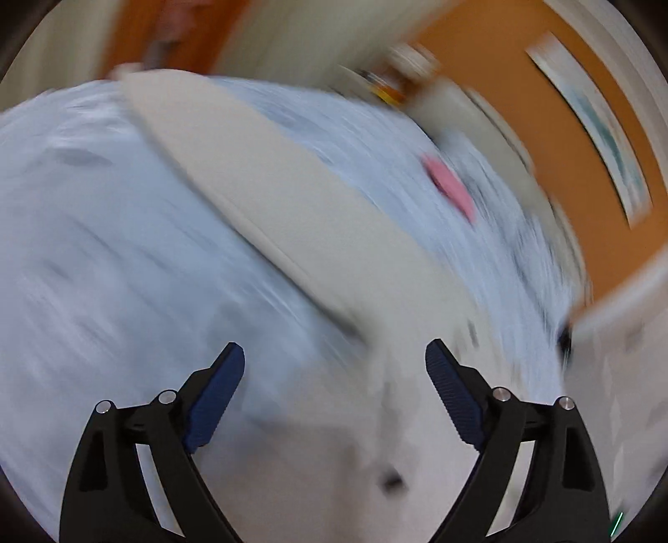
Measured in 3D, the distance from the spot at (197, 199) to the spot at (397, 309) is 20.7 cm.
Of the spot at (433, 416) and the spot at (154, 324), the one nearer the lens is the spot at (154, 324).
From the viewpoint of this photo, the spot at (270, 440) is 11.7 cm away.
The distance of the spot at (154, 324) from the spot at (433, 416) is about 24.2 cm.
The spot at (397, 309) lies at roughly 25.2 cm from the camera.
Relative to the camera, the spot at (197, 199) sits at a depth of 16.6 cm.
